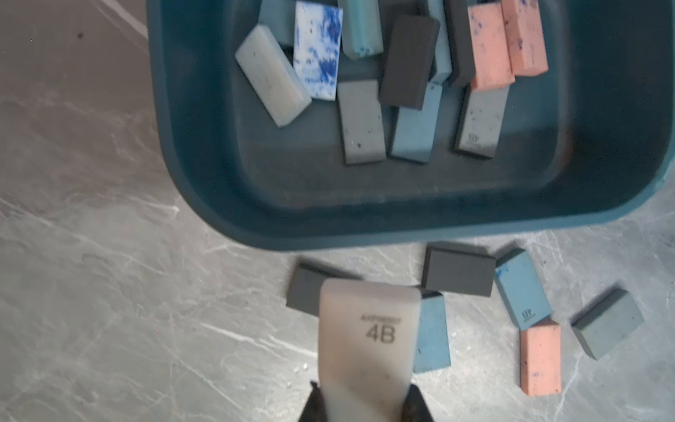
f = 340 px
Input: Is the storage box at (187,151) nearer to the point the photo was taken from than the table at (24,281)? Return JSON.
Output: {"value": true}
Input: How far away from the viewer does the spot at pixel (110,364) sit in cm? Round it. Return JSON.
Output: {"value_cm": 21}
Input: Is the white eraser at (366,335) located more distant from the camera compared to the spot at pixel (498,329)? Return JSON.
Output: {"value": false}
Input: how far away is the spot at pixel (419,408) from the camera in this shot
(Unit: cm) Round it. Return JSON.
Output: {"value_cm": 8}
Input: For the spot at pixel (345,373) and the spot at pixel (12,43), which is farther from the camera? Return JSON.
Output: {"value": "spot at pixel (12,43)"}
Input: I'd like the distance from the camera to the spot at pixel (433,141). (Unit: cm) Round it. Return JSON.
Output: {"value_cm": 21}
